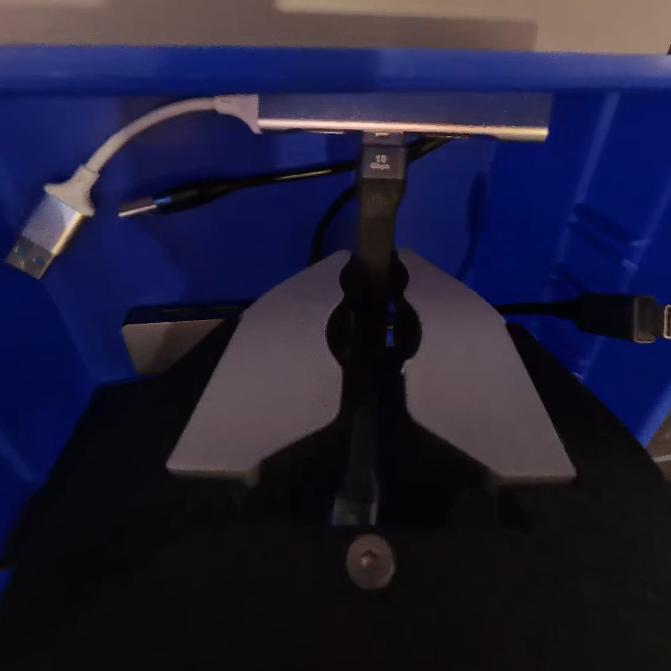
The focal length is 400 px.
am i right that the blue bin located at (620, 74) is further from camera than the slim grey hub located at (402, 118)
No
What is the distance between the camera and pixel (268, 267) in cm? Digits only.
17.6
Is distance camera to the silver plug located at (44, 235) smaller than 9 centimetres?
No
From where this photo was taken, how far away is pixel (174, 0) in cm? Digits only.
11.2
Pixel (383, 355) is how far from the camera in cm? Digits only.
12.7
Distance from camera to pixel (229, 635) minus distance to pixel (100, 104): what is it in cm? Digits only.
-7.8
